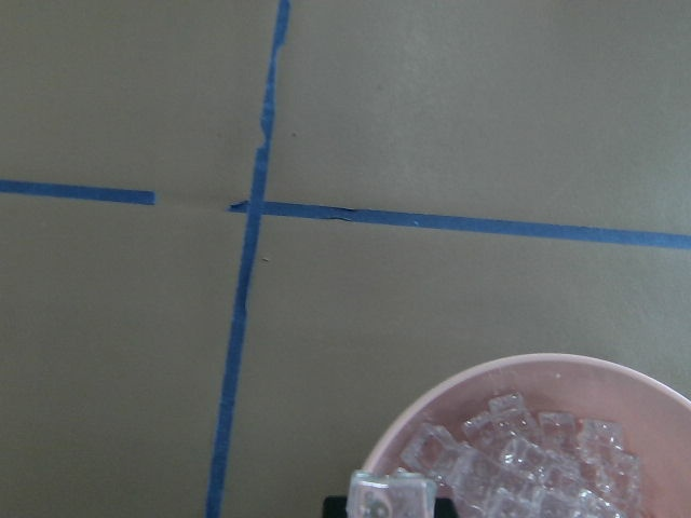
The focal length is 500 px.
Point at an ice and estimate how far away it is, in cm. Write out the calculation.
Position in the image: (404, 495)
Endpoints: (349, 494), (435, 494)
Size in pixels = 435 - 349 = 86 px
Real size ≈ 2.6 cm
Depth = focal length · real size / size in pixels = 500 · 2.6 / 86 = 15.1 cm
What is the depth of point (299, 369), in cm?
32.9
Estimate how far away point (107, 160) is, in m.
0.36
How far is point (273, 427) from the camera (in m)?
0.32
